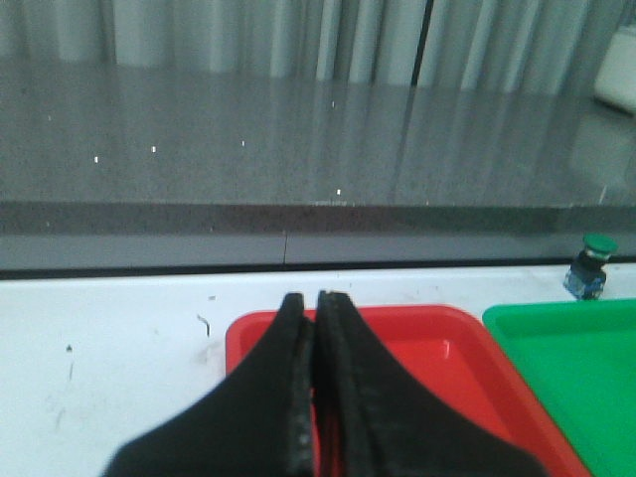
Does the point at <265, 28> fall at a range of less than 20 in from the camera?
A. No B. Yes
A.
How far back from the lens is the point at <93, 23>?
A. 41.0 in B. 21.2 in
A.
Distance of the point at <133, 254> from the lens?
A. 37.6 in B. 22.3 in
B.
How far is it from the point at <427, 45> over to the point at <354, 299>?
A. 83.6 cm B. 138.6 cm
A.
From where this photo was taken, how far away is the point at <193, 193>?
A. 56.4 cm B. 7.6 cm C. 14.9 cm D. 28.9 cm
A.
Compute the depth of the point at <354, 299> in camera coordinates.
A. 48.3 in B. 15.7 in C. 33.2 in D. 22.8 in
D.
